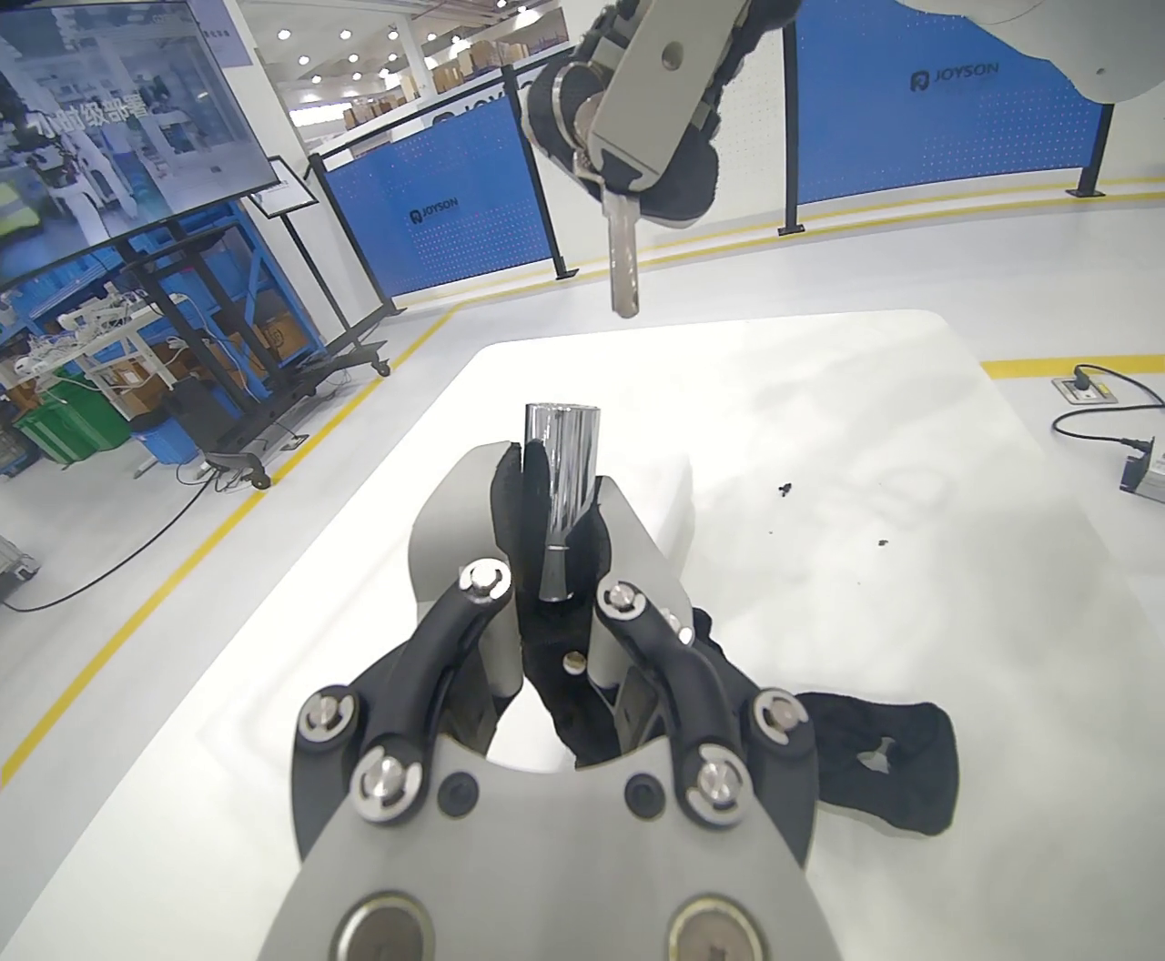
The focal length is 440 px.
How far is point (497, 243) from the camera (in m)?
3.007
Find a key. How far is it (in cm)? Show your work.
Location: (623, 266)
Edges: (619, 195), (629, 318)
Size in the image = √((629 − 619)² + (318 − 195)²) = 123 px
Actual size ≈ 3.1 cm
Distance = focal length × actual size ÷ size in the image = 440 × 3.1 ÷ 123 = 11.1 cm
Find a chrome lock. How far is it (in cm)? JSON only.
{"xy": [560, 447], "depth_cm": 11.5}
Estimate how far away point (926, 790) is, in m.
0.167
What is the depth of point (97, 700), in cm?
115.6
